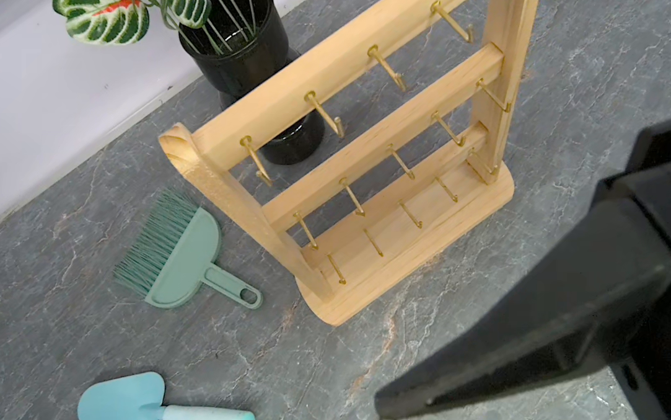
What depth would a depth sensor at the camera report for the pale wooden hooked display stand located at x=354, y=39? approximately 8.6 inches
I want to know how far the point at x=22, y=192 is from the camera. approximately 24.6 inches
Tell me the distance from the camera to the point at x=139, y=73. approximately 23.9 inches
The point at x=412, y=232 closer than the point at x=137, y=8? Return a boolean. false
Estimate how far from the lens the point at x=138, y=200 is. approximately 22.2 inches
